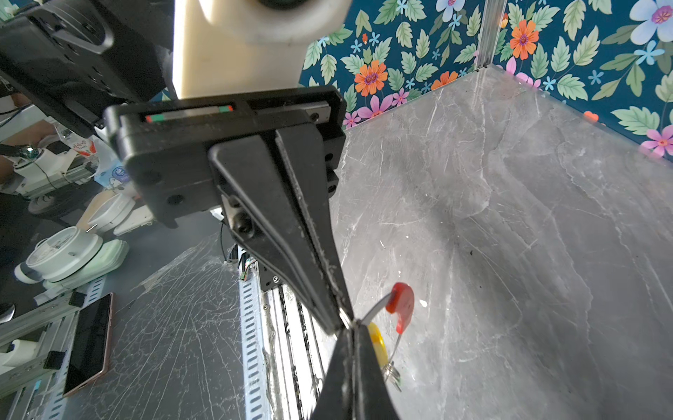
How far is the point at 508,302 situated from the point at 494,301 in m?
0.02

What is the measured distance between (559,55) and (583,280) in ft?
1.66

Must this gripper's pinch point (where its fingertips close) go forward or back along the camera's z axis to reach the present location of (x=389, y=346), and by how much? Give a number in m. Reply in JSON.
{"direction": "forward", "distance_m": 0.274}

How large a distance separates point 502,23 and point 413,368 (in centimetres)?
84.6

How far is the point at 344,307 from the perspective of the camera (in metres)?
0.09

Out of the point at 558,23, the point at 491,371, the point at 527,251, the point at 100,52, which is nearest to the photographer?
the point at 100,52

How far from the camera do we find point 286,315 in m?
0.43

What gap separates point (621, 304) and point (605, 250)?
0.263ft

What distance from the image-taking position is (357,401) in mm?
61

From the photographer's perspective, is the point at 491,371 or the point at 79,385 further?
the point at 79,385

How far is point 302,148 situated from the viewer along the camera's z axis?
99 millimetres

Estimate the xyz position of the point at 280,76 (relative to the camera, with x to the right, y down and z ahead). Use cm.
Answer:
(-3.3, -5.4, 10.8)

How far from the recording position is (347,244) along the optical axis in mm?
484

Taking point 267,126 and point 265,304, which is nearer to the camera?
point 267,126

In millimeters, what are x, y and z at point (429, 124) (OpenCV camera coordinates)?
(203, -194, 630)

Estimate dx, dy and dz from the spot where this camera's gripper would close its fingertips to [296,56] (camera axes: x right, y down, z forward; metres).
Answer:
(-0.024, -0.110, 0.009)

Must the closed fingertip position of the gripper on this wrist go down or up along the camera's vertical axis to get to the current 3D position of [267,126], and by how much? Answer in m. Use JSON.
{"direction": "up", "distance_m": 0.080}

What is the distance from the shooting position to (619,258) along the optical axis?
0.37m

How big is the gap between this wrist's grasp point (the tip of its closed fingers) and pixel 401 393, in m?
0.32

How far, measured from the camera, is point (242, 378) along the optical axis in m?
0.38

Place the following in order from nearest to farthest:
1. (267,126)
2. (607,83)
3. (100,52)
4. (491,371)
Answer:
(267,126), (100,52), (491,371), (607,83)

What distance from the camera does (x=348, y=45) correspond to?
2.007ft

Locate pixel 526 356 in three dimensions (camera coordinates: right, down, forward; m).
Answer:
(0.240, 0.200, 0.328)

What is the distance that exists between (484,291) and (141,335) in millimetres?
639

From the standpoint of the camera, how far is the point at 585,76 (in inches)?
20.83

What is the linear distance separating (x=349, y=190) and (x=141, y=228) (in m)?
0.57

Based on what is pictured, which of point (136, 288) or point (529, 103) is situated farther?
point (529, 103)
